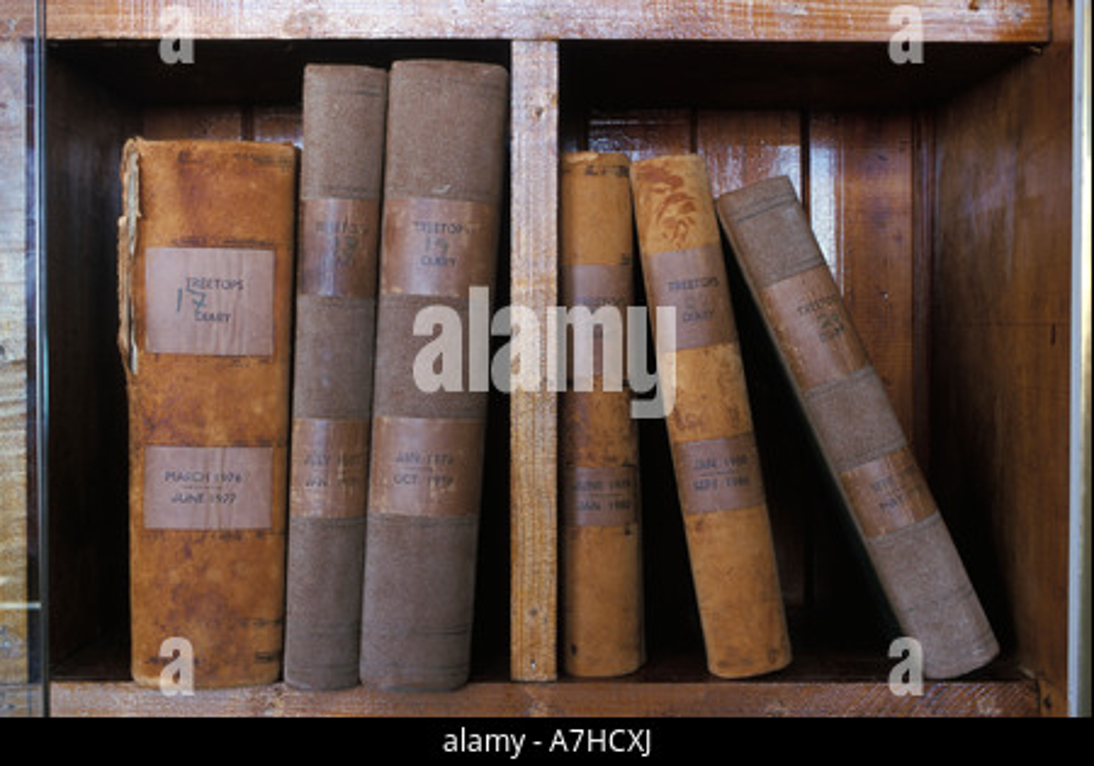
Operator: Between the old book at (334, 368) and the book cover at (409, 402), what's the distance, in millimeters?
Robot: ~47 millimeters.
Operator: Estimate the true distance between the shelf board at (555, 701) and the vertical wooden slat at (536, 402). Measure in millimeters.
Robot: ~169 millimeters.
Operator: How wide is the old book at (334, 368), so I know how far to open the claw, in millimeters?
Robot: ~41 millimeters.
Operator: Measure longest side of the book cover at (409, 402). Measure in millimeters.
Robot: ~349 millimeters.
